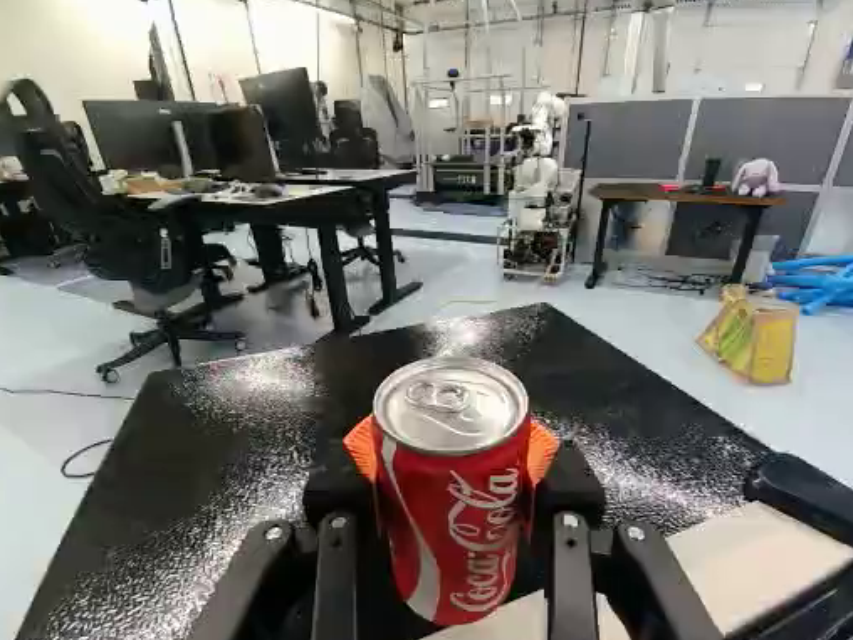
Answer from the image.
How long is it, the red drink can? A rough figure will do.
11 cm.
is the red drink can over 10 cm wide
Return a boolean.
False
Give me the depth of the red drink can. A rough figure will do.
13 cm.
